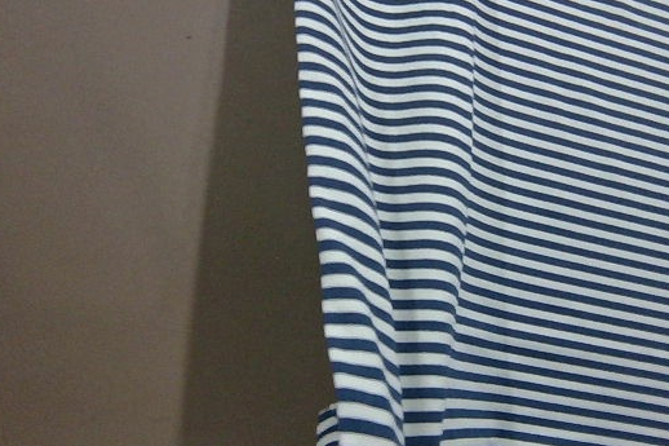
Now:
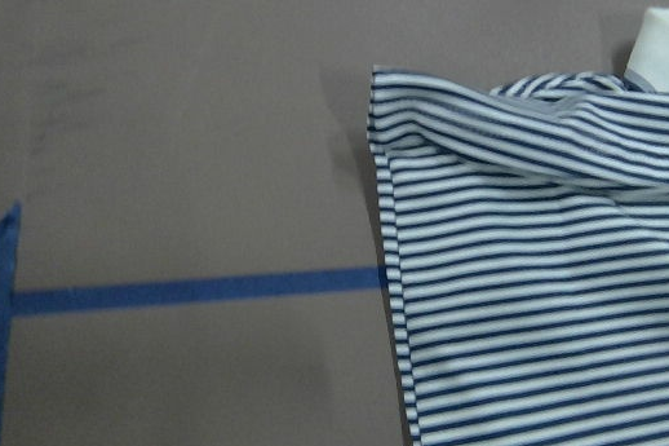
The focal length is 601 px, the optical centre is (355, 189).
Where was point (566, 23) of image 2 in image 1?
out of view
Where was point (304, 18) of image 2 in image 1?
out of view
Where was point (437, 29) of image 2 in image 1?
out of view
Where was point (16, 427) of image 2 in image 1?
out of view
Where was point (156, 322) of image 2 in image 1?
out of view
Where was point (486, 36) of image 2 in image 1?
out of view
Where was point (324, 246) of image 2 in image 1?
out of view
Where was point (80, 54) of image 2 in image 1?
out of view
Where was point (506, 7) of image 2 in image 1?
out of view
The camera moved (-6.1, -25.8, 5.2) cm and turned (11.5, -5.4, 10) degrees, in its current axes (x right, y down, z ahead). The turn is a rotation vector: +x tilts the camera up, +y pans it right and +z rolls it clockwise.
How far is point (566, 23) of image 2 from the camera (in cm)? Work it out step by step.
Same point in image 1: out of view, so can't triangulate
Depth ≈ 32.3 cm
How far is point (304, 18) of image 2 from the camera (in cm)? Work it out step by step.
Same point in image 1: out of view, so can't triangulate
Depth ≈ 31.0 cm
